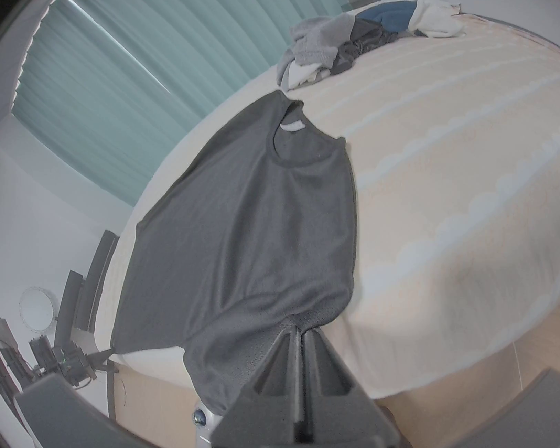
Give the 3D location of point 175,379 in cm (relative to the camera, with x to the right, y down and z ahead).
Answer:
(-13.5, 18.7, 15.7)

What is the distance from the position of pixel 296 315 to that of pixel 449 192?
0.133 m

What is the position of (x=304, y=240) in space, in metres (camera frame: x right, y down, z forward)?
(0.019, 0.013, 0.135)

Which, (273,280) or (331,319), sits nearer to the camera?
(331,319)

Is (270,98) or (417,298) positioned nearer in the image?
(417,298)

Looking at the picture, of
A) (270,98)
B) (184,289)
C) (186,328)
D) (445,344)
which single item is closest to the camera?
(445,344)

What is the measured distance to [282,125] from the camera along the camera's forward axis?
267 millimetres

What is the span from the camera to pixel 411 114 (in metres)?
0.140

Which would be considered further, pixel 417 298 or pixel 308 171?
pixel 308 171

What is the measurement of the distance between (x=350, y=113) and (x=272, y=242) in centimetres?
18.9

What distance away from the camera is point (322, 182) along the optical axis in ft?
0.513

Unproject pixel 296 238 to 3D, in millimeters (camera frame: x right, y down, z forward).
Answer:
(13, 12, 140)

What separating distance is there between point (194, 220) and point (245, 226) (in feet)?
0.429

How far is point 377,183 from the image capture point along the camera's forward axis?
0.128 metres

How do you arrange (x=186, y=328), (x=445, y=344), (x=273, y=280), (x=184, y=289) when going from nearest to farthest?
(x=445, y=344), (x=273, y=280), (x=186, y=328), (x=184, y=289)

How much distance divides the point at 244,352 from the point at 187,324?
0.097m

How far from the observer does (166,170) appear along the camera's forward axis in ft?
2.778

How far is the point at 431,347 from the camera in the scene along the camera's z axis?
0.204 ft

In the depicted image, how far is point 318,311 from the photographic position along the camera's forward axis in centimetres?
10.0

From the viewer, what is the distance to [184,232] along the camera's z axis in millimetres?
267

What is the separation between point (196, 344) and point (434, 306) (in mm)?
189

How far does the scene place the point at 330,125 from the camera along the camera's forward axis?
0.206m
